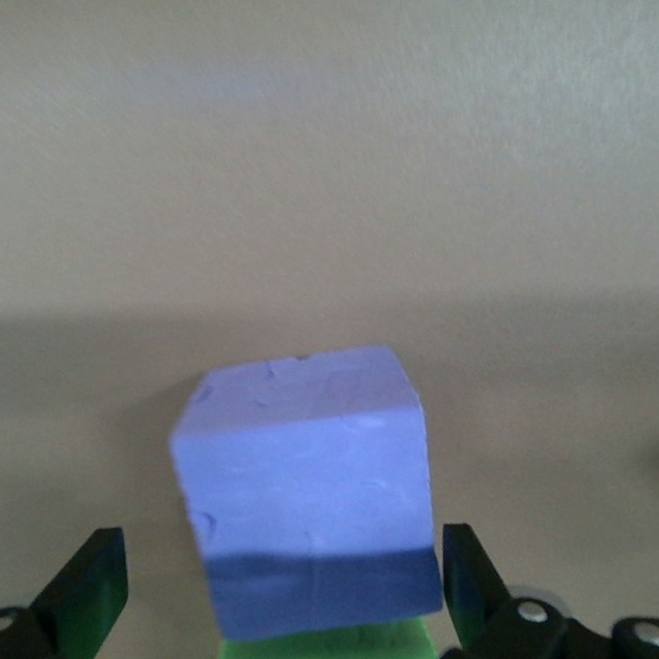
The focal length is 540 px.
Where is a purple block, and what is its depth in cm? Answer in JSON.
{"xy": [298, 452], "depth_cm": 13.2}
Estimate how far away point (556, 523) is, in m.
0.20
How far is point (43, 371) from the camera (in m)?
0.18
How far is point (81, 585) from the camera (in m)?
0.12
